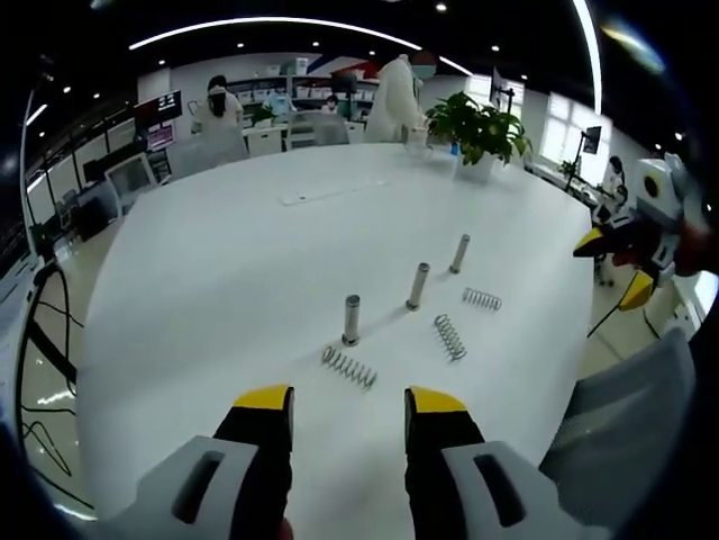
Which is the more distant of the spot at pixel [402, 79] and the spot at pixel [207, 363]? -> the spot at pixel [402, 79]
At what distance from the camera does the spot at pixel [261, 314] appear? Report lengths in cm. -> roughly 25.0 centimeters
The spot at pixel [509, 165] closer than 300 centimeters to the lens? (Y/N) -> Y
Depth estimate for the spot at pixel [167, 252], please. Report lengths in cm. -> roughly 33.4 centimeters
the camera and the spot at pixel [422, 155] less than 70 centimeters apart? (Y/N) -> N
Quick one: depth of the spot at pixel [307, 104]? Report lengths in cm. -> roughly 415.2 centimeters
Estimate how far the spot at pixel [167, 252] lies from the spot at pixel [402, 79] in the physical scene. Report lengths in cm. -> roughly 152.3 centimeters
